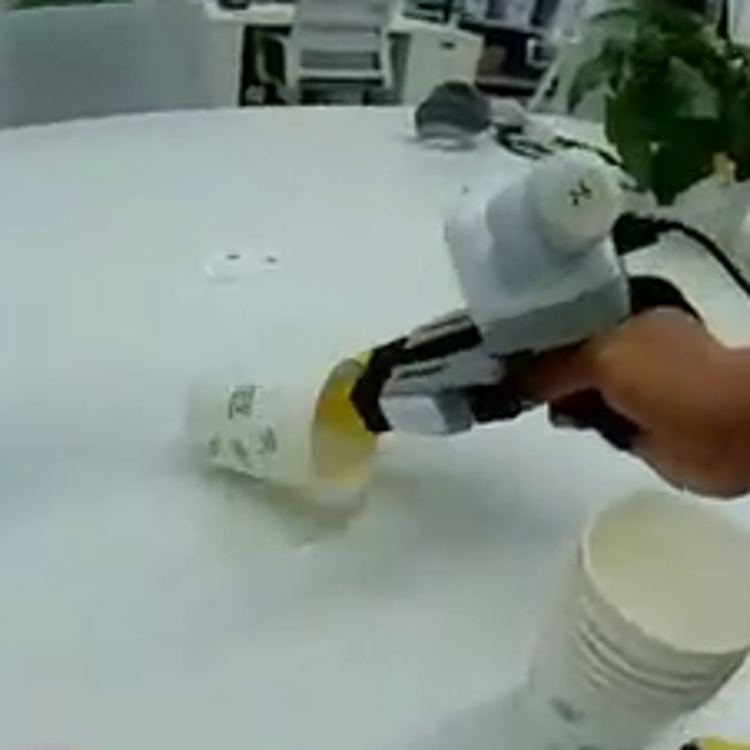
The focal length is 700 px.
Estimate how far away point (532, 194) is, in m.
0.245
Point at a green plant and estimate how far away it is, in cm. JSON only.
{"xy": [701, 101], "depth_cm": 67.6}
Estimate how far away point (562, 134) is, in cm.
121.2
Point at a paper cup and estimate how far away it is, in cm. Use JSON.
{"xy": [287, 433], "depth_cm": 34.7}
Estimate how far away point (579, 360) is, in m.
0.288
